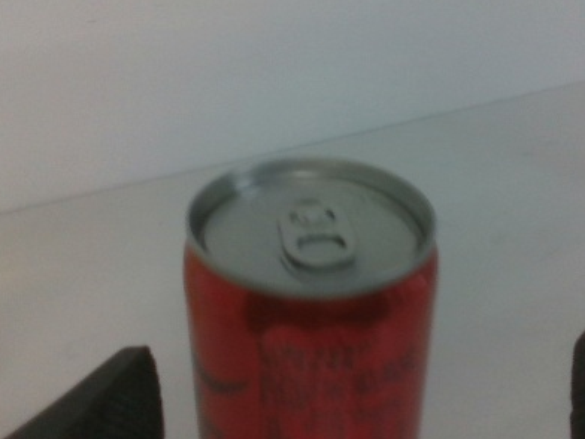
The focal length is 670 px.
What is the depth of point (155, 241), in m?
0.42
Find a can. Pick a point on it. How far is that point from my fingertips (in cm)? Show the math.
Where the fingertips would meet: pixel (369, 391), depth ≈ 11.9 cm
Can: pixel (312, 250), depth ≈ 17.5 cm
Ahead = object depth − fingertip depth = 17.5 − 11.9 = 5.6 cm
Right of the fingertips ≈ -1.3 cm
Down from the fingertips ≈ -2.2 cm
Straight-line distance = √(ahead² + right² + down²) = √(5.6² + (-1.3)² + (-2.2)²) = 6.2 cm
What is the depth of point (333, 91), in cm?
51.6
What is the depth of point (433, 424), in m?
0.30
